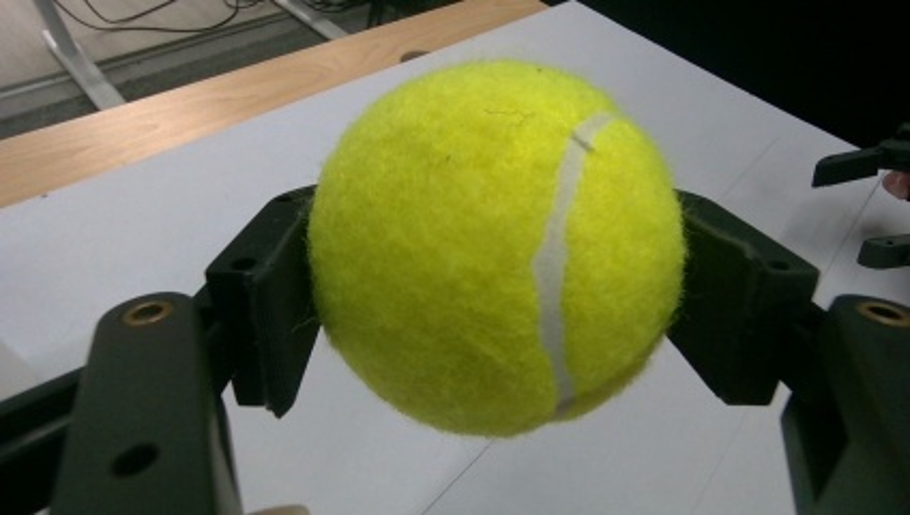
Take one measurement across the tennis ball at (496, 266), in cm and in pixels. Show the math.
Physical span ≈ 5.4 cm
Edges: (496, 61), (496, 434)
Span in the image = 434 − 61 = 373 px
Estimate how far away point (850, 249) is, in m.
0.375
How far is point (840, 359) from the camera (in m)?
0.065
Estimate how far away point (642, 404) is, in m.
0.263
